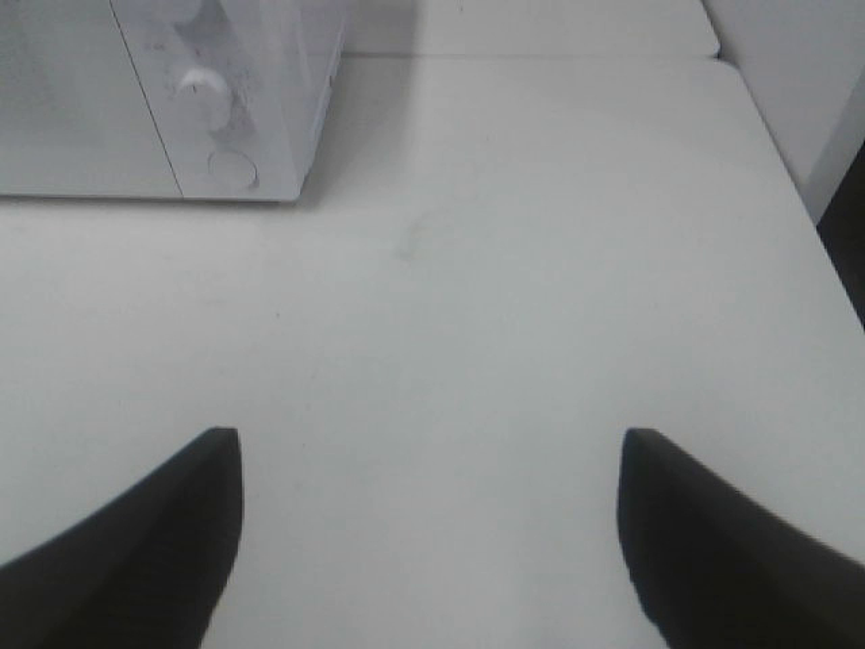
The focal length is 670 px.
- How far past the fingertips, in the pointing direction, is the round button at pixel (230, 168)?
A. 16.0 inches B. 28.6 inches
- A.
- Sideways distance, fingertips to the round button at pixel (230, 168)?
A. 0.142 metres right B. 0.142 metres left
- B.
